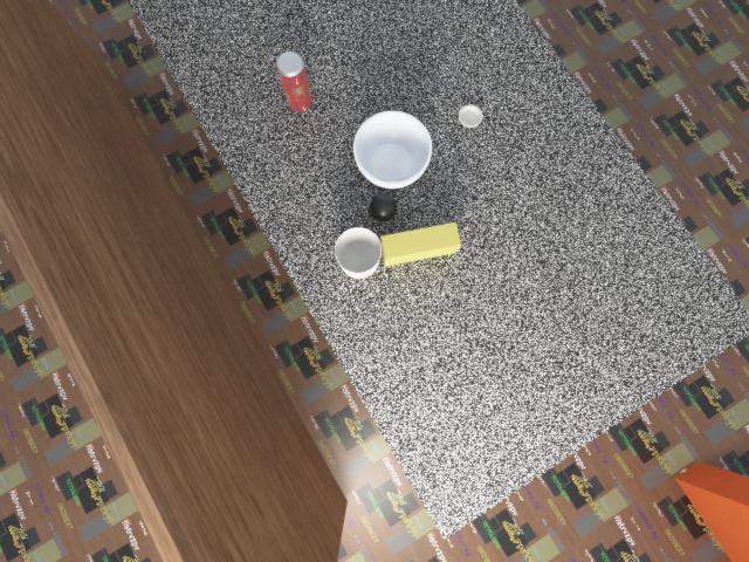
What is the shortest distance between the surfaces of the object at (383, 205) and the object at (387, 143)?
around 1.1 centimetres
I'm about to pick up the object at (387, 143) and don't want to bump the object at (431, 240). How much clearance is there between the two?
around 9.2 centimetres
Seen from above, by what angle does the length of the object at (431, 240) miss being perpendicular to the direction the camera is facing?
around 11 deg
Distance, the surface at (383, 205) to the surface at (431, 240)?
around 11.7 centimetres
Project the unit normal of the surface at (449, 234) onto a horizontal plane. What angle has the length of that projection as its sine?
around 0 deg
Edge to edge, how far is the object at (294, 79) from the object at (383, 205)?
around 25.1 centimetres
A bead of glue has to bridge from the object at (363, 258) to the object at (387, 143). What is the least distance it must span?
around 9.7 centimetres
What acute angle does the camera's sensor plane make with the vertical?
around 80 deg
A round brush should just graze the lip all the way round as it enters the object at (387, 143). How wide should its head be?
around 14.4 centimetres
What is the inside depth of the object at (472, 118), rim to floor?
around 0.8 centimetres
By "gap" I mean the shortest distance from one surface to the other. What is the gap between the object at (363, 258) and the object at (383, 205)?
around 4.1 centimetres
